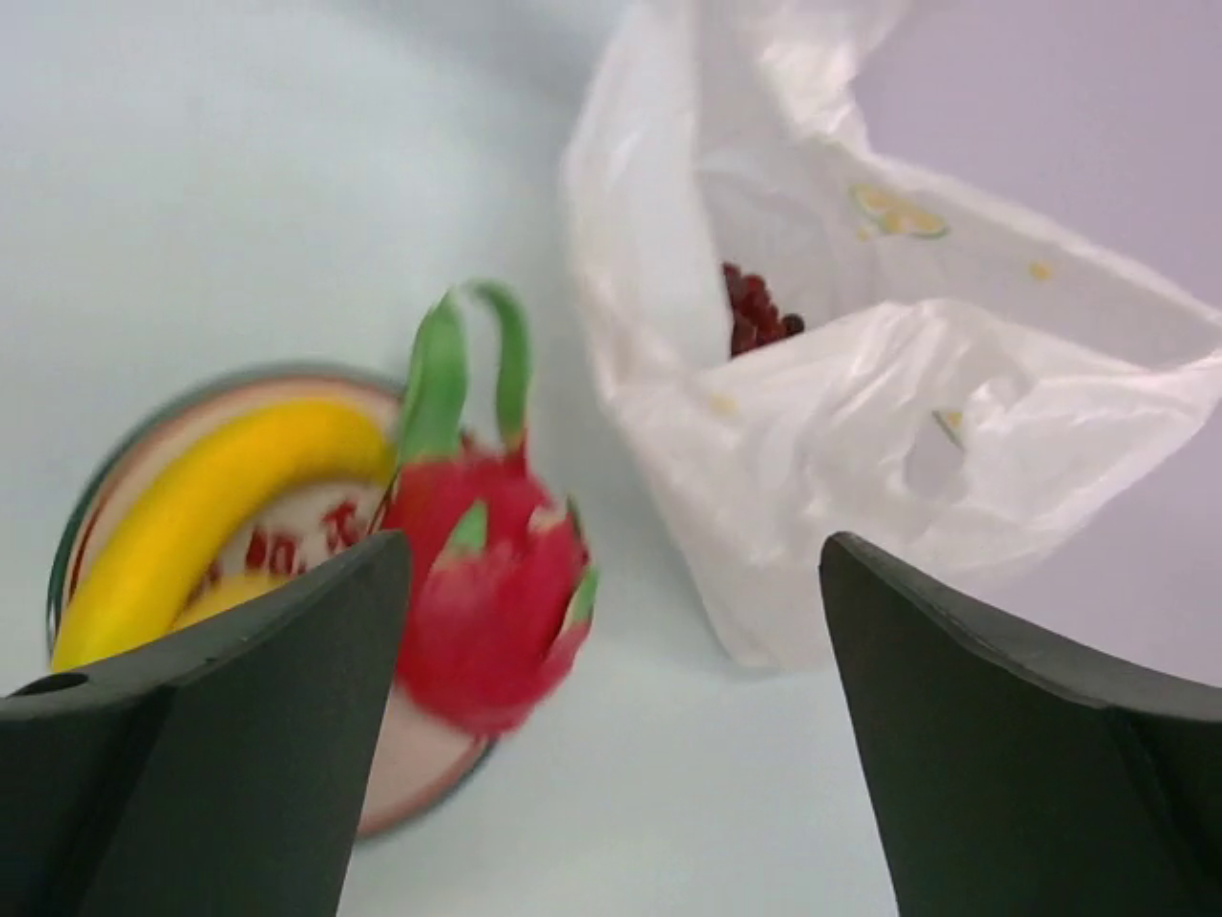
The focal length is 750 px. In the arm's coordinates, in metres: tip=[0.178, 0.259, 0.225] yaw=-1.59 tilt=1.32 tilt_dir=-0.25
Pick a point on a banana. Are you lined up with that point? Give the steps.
Banana: at (273, 449)
Where the gripper would land if lowered straight down: (275, 641)
Offset right in the picture ~ -0.023 m
Offset up in the picture ~ 0.065 m
Picture right, in the arm's axes = (cos(yaw), sin(yaw)) = (cos(-1.59), sin(-1.59)) = (-0.019, -1.000)
Picture up, in the arm's axes = (-sin(yaw), cos(yaw)) = (1.000, -0.019)
Move = offset right * picture right + offset up * picture up = -0.023 * (-0.019, -1.000) + 0.065 * (1.000, -0.019) = (0.065, 0.022) m
New position = tip + move = (0.178, 0.259) + (0.065, 0.022) = (0.243, 0.281) m
Distance to move = sqrt(0.065**2 + 0.022**2) = 0.069 m
Lined up (within 0.02 m)? 0.069 >= 0.02, so no
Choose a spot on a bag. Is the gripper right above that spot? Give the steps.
Bag: at (1066, 367)
Where the gripper would land if lowered straight down: (275, 641)
Offset right in the picture ~ 0.213 m
Offset up in the picture ~ 0.100 m
Picture right, in the arm's axes = (cos(yaw), sin(yaw)) = (cos(-1.59), sin(-1.59)) = (-0.019, -1.000)
Picture up, in the arm's axes = (-sin(yaw), cos(yaw)) = (1.000, -0.019)
Move = offset right * picture right + offset up * picture up = 0.213 * (-0.019, -1.000) + 0.100 * (1.000, -0.019) = (0.096, -0.215) m
New position = tip + move = (0.178, 0.259) + (0.096, -0.215) = (0.274, 0.044) m
Distance to move = sqrt(0.096**2 + (-0.215)**2) = 0.235 m
Lined up (within 0.02 m)? 0.235 >= 0.02, so no
